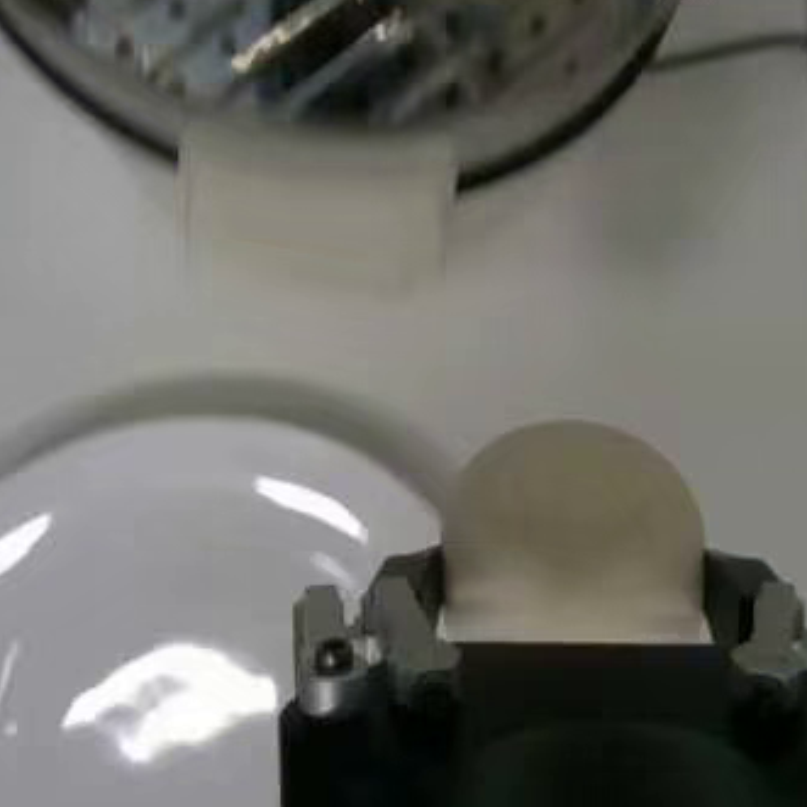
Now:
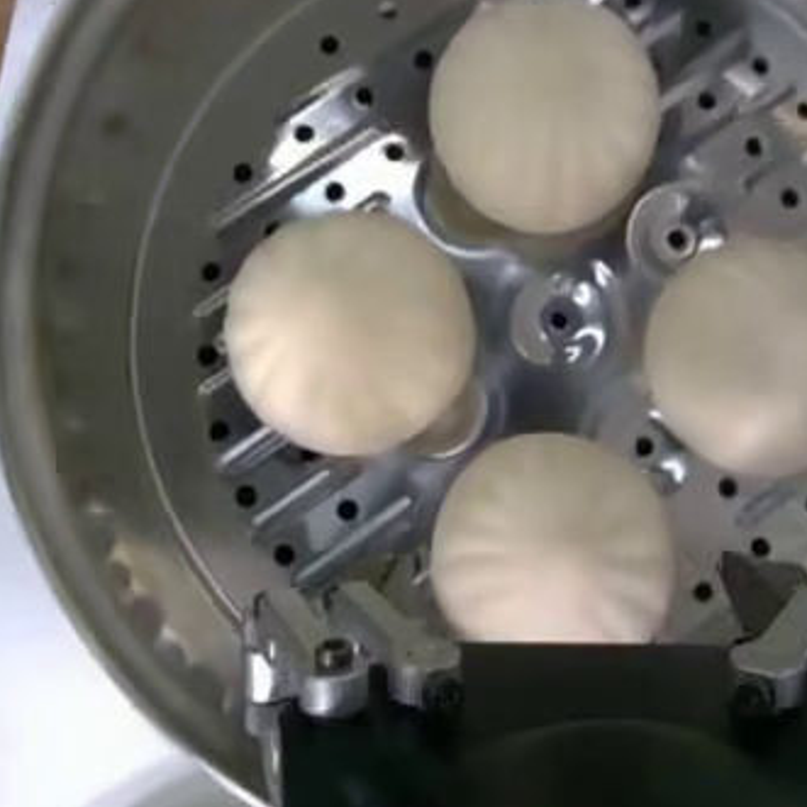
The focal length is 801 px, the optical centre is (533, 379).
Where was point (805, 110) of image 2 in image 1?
out of view
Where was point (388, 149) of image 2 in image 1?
out of view
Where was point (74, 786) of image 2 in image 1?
out of view
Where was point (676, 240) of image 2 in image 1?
out of view
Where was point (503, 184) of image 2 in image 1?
out of view
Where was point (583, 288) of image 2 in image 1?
out of view
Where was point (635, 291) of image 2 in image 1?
out of view
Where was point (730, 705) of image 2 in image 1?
on the gripper
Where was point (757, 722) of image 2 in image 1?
on the gripper
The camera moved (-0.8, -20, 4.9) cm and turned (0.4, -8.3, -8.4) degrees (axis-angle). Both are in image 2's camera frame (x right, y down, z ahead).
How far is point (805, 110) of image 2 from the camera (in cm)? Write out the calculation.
Match in image 1: out of view, so can't triangulate
Estimated depth ≈ 28.9 cm
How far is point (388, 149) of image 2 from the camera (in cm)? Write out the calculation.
Match in image 1: out of view, so can't triangulate
Estimated depth ≈ 28.2 cm
